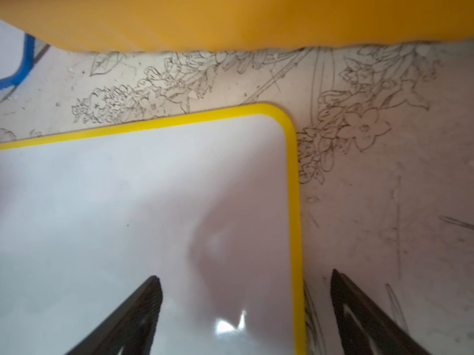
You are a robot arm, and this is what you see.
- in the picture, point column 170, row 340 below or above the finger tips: below
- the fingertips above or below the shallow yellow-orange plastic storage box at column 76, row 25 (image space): below
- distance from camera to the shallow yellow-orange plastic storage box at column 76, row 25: 112 millimeters
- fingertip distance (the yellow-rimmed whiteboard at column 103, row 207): 117 millimeters
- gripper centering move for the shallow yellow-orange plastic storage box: 97 millimeters left, 108 millimeters up
